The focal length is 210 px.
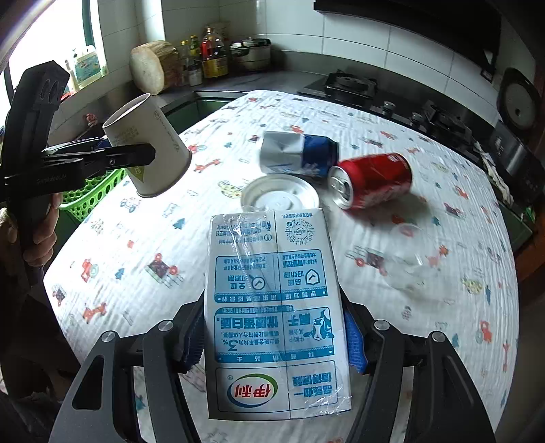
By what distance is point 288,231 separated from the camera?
0.104 meters

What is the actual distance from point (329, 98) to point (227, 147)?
1.458 ft

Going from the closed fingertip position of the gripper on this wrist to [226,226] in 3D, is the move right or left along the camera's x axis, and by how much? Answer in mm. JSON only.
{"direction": "left", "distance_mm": 24}

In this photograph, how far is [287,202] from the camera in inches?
10.59

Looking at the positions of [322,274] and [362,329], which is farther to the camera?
[322,274]

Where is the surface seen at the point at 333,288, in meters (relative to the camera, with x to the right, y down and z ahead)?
(0.029, 0.026, 0.092)

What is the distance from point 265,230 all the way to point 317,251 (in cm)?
2.8

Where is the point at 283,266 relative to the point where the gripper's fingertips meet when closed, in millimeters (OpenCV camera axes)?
(4, -20, -34)

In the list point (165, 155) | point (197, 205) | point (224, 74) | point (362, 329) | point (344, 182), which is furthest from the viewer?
point (224, 74)

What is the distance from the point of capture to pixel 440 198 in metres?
0.280

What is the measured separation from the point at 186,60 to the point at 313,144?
896 millimetres

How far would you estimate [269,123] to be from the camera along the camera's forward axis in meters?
0.420

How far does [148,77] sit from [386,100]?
1.080 metres

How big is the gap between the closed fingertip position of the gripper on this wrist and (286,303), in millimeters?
43

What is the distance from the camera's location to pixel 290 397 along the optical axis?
0.065 m

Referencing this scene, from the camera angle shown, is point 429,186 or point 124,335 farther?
point 429,186

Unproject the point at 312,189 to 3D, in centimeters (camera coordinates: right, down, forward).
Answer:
(5.2, -5.5, 26.3)

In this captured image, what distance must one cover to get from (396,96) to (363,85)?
0.277 m

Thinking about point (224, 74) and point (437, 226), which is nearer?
point (437, 226)

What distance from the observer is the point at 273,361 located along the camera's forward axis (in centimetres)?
7.4

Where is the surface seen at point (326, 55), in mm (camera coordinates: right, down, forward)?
(278, -896, 757)

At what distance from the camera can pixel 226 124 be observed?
42.3cm

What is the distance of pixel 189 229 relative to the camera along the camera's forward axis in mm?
252

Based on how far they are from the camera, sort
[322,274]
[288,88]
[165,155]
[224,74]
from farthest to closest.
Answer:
[224,74], [288,88], [165,155], [322,274]

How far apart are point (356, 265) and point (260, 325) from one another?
0.168 m

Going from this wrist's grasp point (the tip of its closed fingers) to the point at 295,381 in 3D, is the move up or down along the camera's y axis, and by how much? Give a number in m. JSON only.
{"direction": "down", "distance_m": 0.024}

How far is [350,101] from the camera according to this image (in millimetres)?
599
